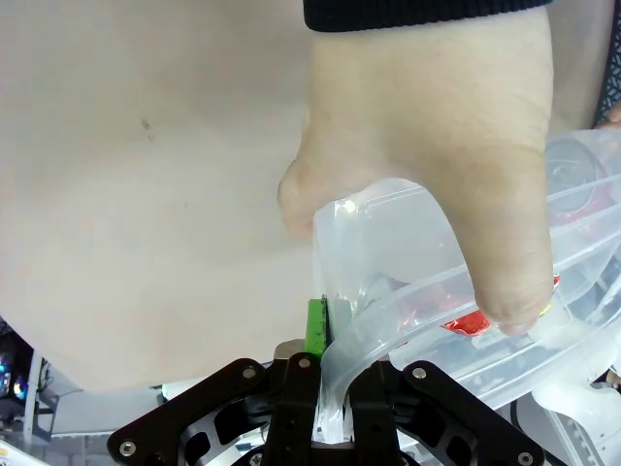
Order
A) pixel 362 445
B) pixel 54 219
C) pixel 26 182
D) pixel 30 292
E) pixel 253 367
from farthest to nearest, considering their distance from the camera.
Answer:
pixel 30 292 > pixel 54 219 > pixel 26 182 > pixel 253 367 > pixel 362 445

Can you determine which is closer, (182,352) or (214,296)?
(214,296)

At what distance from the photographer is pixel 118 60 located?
0.219 meters

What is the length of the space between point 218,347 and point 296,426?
1.471ft

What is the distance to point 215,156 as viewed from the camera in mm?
299

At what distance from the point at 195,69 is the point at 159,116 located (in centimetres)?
5.0

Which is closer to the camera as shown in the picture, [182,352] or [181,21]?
[181,21]

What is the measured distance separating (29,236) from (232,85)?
0.871 ft

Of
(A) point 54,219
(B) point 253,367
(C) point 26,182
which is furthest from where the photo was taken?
(A) point 54,219

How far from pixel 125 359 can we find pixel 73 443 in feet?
11.360

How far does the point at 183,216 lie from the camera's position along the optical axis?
0.331 metres

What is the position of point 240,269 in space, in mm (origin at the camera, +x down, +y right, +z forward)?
(36, -81, 400)

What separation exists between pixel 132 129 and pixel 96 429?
11.616ft

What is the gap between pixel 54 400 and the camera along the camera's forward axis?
6.667ft

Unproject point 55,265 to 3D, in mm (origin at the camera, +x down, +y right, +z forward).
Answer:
(31, -286, 323)

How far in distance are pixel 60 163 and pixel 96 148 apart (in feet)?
0.134

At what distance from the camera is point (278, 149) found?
1.021 feet

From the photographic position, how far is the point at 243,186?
328mm

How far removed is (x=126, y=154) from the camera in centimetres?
27.2

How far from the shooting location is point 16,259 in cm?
30.1

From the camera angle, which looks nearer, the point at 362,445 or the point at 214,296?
the point at 362,445

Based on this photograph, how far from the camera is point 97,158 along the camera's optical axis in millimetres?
266

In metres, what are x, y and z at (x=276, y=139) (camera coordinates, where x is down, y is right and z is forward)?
(-0.088, -0.031, 0.304)
